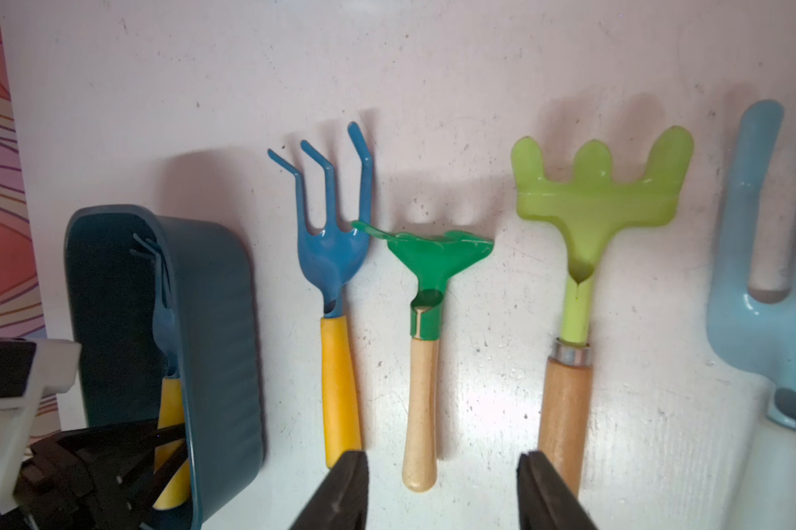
**Is the separation between the yellow handle @ (340, 398) and the tool tip below 30 centimetres? Reply YES or NO.**
YES

